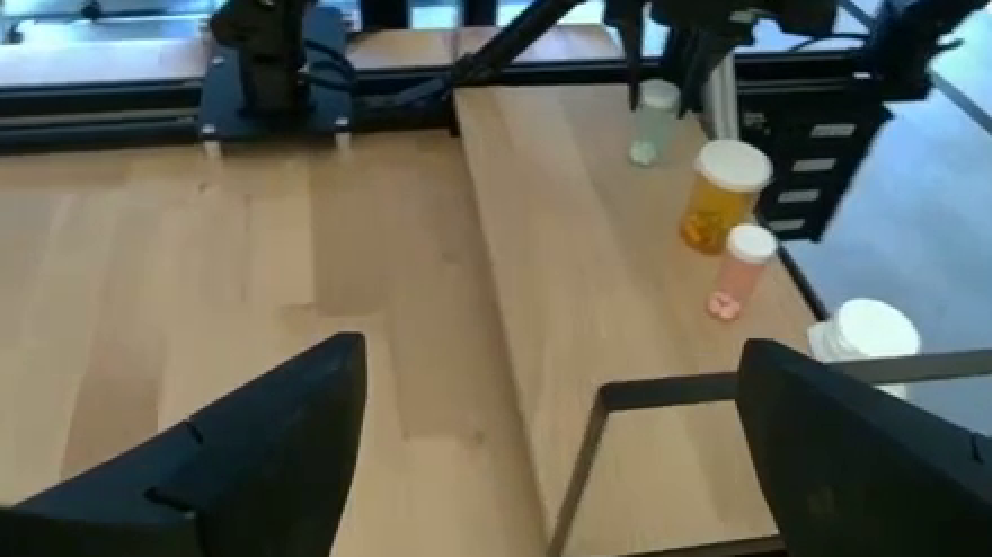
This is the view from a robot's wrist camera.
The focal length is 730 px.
<question>To tow the white-capped bottle at x=862, y=334 toward the nearer side edge of the picture, do you pull it left?</question>
<answer>no</answer>
<question>Once the photo is flipped left to right, which side of the frame holds the small pink bottle at x=738, y=273, left or right?</question>
<answer>left</answer>
